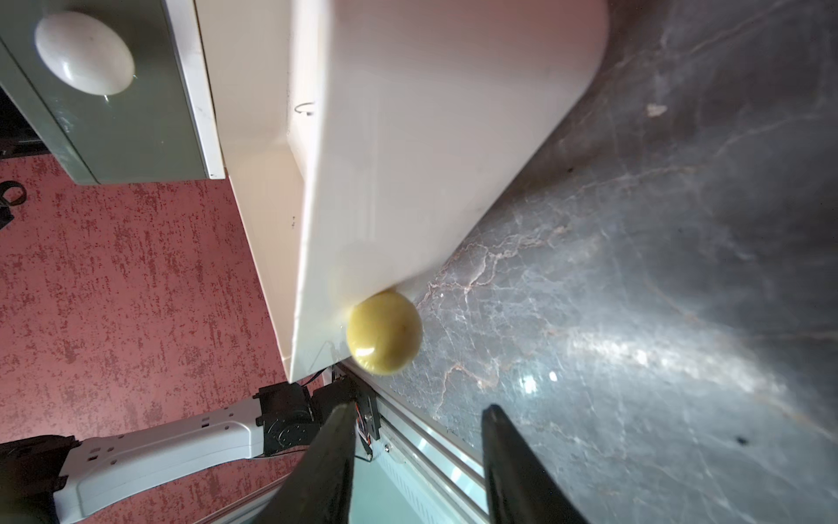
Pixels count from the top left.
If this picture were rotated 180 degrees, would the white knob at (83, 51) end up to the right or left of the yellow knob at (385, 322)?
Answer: right
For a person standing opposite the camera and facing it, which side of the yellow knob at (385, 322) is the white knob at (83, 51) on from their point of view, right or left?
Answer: right
